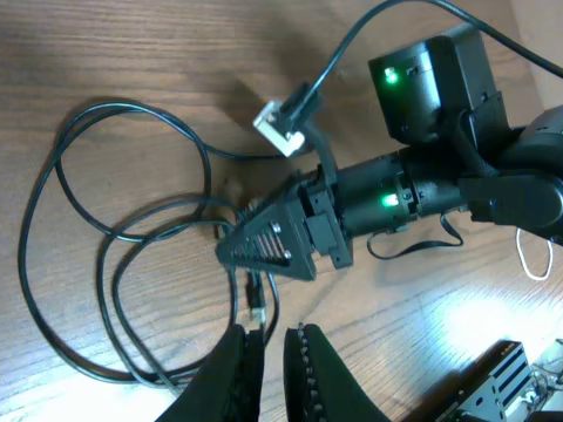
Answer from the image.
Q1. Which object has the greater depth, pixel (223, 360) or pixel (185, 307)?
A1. Farther: pixel (185, 307)

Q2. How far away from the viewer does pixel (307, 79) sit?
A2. I'd say 44.6cm.

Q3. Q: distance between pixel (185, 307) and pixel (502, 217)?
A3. Straight line: 25.1cm.

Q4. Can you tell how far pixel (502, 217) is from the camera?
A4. Looks like 23.1cm.

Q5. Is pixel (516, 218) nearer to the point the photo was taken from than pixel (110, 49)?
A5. yep

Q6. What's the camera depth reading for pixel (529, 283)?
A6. Close to 64.2cm.

